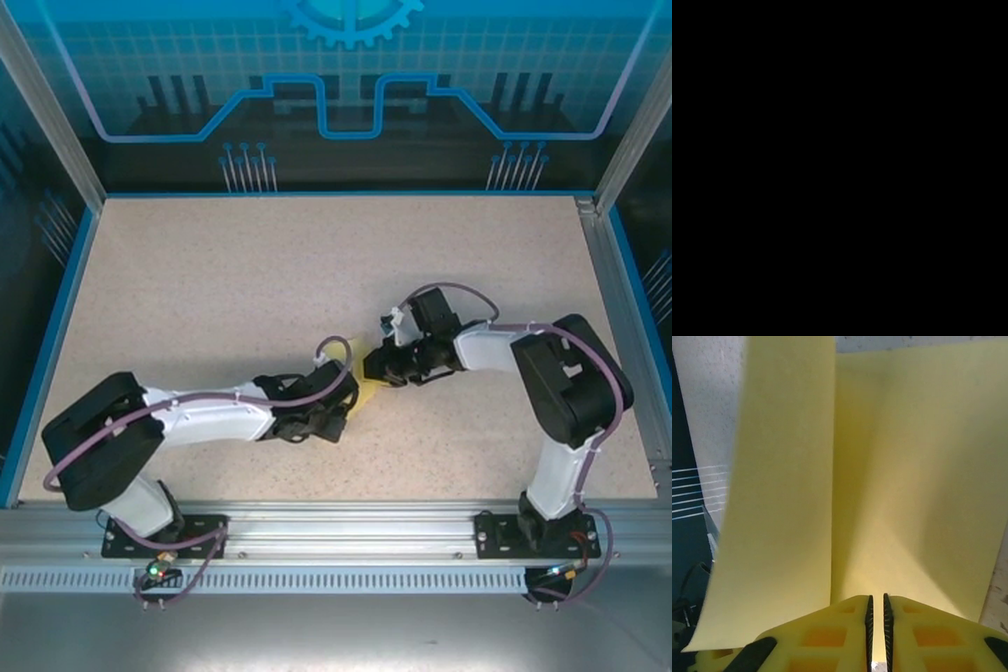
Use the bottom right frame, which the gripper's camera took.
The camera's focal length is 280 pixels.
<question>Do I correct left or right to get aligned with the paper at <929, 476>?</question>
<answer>right</answer>
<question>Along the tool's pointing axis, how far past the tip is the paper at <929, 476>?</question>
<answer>about 19 millimeters</answer>
